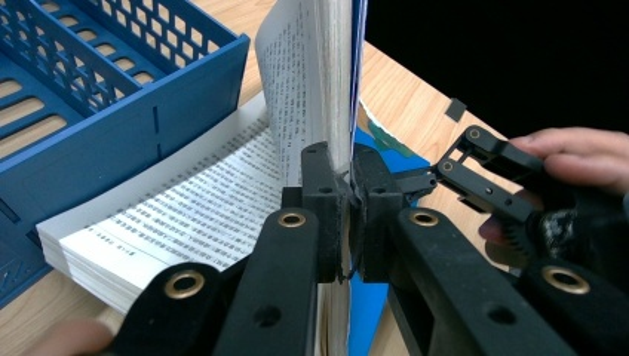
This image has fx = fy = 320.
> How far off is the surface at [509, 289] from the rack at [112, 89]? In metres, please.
0.250 metres
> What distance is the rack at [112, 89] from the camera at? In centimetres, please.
21.8 centimetres
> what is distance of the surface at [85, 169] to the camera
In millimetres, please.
177 millimetres
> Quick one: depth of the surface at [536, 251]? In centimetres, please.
18.0 centimetres
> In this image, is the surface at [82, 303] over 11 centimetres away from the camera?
yes
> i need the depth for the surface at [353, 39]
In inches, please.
3.8 inches
